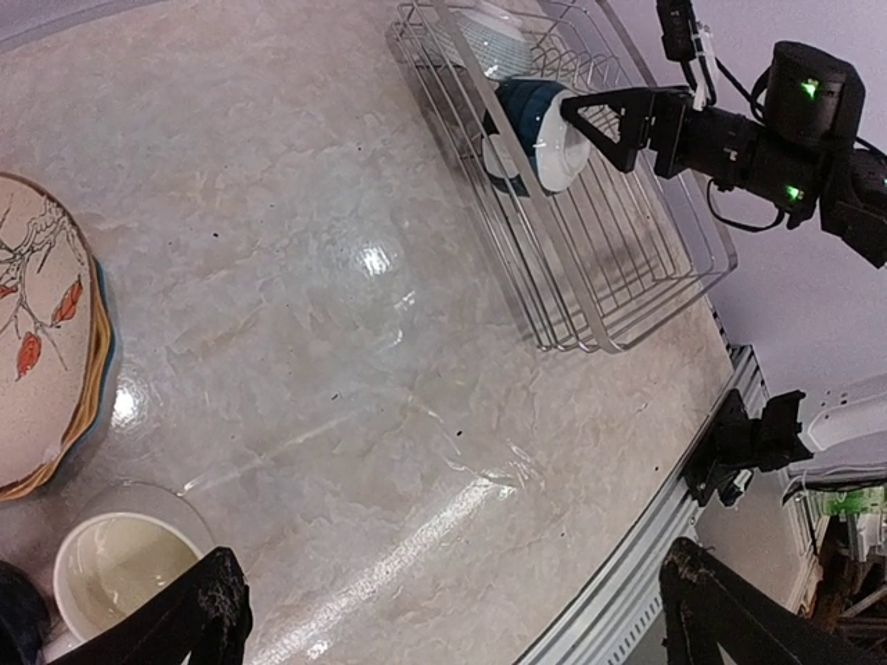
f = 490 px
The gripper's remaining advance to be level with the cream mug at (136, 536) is 4.4 in.
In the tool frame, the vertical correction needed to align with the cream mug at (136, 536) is 5.8 in down.
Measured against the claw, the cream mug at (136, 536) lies left.
